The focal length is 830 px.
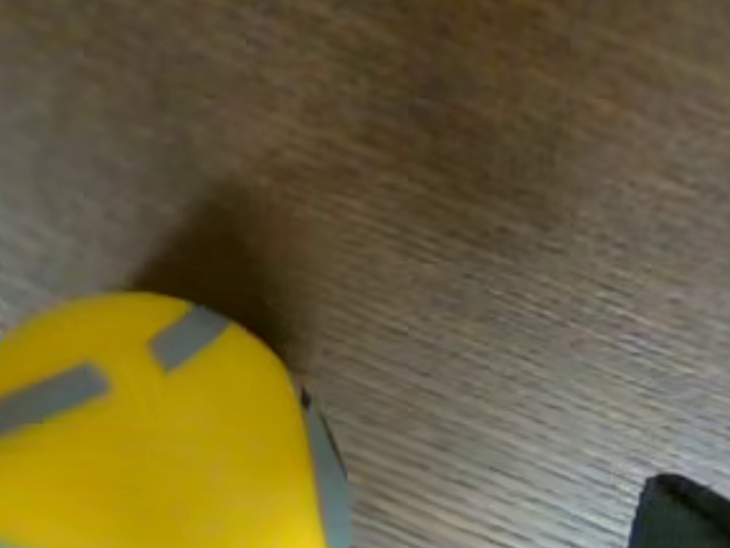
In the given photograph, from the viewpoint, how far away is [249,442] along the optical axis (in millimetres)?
96

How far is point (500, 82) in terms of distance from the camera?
123 mm

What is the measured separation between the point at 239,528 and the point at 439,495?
0.057 meters

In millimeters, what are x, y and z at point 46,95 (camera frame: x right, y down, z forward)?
(-52, -29, 127)

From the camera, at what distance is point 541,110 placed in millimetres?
124

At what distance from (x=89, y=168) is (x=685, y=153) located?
9.1cm

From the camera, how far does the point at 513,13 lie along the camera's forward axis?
0.120 metres

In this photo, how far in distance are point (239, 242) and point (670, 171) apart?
0.065 metres

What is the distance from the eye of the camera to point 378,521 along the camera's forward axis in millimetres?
144

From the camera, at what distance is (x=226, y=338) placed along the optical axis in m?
0.104

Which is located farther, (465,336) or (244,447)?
(465,336)

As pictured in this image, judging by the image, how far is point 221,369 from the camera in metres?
0.099

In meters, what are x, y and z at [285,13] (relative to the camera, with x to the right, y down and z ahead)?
(-0.012, -0.039, 0.121)

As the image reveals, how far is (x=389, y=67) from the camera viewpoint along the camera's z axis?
0.123m

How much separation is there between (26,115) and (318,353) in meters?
0.062

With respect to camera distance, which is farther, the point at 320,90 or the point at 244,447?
the point at 320,90

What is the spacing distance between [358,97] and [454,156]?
1.7 centimetres

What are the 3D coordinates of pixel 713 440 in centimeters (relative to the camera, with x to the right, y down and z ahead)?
(5.3, 2.5, 13.6)

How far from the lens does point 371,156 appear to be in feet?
0.416

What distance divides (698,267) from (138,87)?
0.292 ft

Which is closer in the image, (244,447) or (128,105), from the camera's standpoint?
(244,447)
